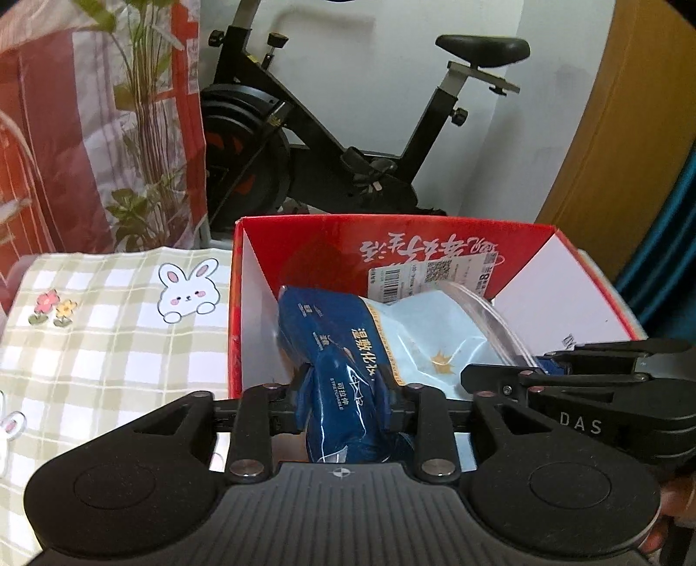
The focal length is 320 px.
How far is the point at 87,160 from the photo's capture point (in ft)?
1.276

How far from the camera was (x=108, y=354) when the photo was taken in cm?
26.1

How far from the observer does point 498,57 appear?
1.841ft

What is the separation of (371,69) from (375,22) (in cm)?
18.0

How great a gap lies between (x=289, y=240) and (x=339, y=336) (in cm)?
9.6

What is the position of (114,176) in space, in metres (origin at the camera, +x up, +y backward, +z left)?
(0.226, -0.478, 0.438)

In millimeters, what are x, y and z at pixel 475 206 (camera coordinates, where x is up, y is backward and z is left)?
(334, -1124, -493)

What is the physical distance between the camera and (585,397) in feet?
0.336

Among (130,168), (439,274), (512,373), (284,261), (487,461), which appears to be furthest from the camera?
(130,168)

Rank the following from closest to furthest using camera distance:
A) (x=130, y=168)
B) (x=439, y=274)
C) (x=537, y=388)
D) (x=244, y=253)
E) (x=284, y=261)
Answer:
(x=537, y=388)
(x=244, y=253)
(x=284, y=261)
(x=439, y=274)
(x=130, y=168)

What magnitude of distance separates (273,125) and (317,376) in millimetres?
850

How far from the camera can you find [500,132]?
3.040ft

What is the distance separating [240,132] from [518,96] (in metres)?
0.872

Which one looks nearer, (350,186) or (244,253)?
(244,253)

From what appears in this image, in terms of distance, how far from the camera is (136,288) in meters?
0.323

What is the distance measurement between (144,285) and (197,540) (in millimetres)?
361

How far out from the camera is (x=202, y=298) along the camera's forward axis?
33.1cm

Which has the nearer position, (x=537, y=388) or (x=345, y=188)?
(x=537, y=388)

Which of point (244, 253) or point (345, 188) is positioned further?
point (345, 188)

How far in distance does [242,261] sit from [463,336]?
0.503 ft

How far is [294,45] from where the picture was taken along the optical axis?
2.838ft

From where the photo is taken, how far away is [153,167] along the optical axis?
59.4cm

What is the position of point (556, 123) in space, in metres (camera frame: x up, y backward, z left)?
(0.438, -0.612, -0.541)
